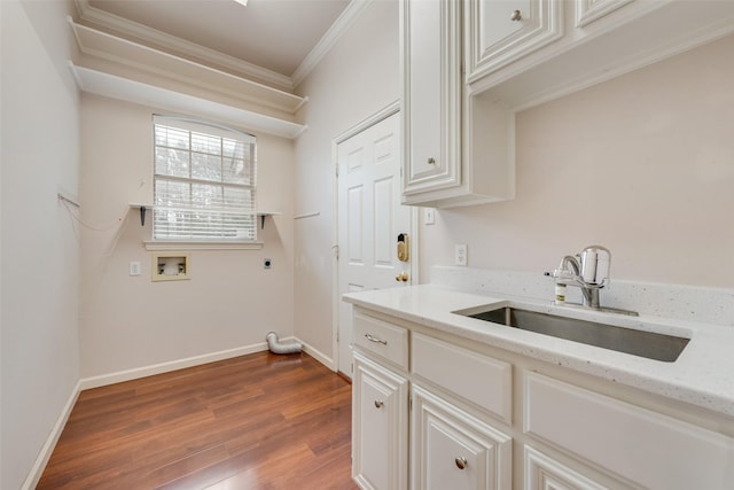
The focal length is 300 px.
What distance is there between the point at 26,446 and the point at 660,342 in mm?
2629

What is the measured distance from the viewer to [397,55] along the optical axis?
2062mm

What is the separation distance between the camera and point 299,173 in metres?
3.34

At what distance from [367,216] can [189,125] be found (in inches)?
78.2

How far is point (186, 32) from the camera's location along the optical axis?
269 centimetres

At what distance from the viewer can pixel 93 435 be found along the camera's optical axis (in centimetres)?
185

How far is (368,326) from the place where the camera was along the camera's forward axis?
1344 millimetres

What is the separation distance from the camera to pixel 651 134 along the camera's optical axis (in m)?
1.06

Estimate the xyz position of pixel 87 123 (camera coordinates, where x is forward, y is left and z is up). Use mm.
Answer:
(2443, 2256, 982)

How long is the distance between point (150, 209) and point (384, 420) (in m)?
2.66

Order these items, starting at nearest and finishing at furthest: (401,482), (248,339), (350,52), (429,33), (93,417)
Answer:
1. (401,482)
2. (429,33)
3. (93,417)
4. (350,52)
5. (248,339)

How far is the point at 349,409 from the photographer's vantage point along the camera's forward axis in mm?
2146

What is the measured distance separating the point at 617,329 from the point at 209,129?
134 inches

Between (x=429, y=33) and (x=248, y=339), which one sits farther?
(x=248, y=339)

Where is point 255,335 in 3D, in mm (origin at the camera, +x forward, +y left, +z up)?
(3232, 1195, -968)

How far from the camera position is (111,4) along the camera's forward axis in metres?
2.38

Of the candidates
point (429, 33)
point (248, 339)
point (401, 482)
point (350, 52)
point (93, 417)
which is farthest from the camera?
point (248, 339)

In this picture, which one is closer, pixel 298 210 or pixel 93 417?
pixel 93 417

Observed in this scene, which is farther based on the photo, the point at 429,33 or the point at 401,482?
the point at 429,33

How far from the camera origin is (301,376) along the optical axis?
2.65 meters

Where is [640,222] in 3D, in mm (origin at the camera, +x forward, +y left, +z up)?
(1085, -981, 82)

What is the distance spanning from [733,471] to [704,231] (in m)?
0.78

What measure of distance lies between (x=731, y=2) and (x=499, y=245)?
1007 mm
